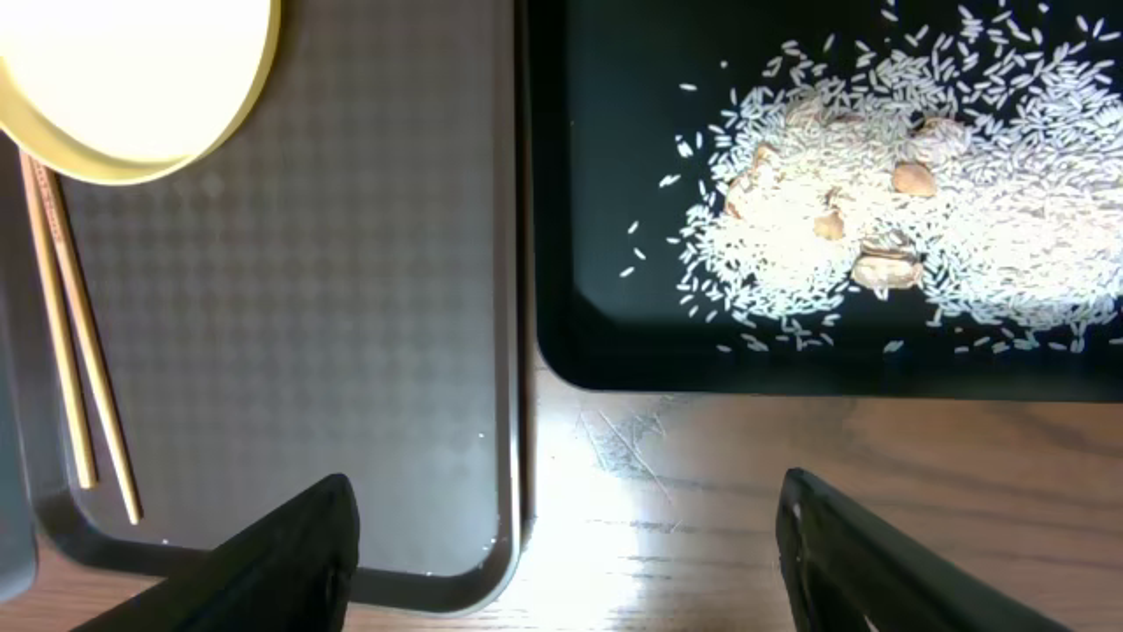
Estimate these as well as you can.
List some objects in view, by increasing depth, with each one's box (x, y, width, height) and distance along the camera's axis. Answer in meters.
- black tray: [526, 0, 597, 400]; 0.254 m
- gray baking tray: [0, 0, 521, 613]; 0.293 m
- yellow bowl: [0, 0, 283, 184]; 0.295 m

